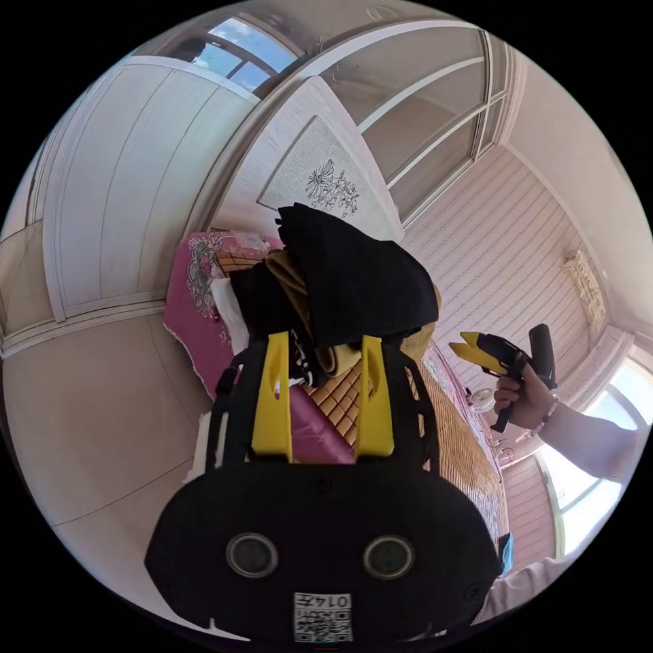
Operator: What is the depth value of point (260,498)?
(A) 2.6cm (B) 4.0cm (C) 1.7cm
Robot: B
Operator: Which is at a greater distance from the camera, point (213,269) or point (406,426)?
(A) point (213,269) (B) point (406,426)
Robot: A
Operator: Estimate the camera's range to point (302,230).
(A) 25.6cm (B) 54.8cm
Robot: A
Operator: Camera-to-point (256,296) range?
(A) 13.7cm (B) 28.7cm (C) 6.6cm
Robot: B
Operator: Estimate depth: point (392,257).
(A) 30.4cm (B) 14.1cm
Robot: A
